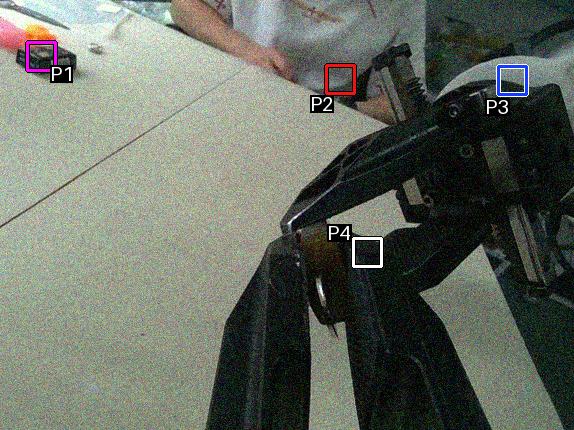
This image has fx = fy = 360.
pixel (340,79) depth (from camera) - 763 mm.
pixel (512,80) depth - 124 mm.
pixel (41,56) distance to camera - 321 mm.
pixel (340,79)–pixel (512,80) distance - 687 mm.
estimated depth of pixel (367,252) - 80 mm.
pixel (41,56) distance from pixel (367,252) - 377 mm.
